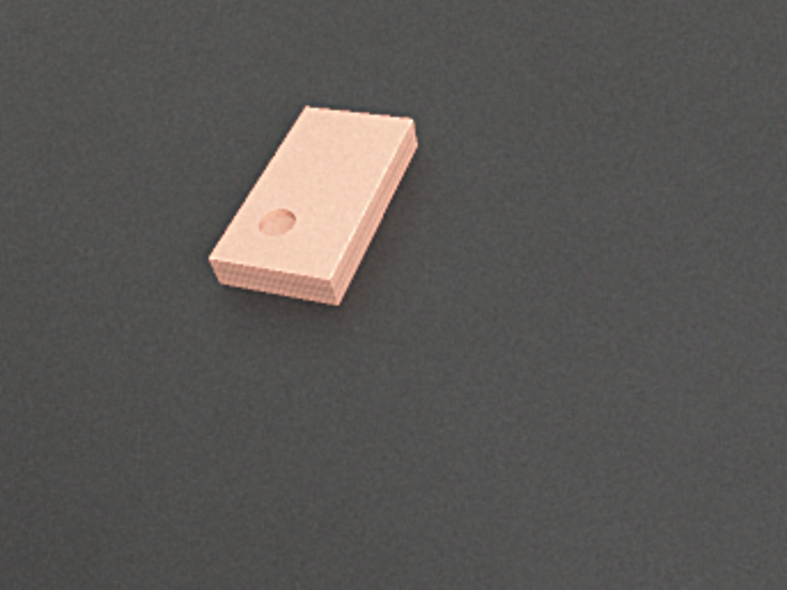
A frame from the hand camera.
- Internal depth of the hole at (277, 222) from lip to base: 0.3 cm
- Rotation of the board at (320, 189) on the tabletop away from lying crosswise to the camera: 70°
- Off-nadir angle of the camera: 41°
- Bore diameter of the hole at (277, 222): 1.1 cm
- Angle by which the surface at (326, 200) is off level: 0°
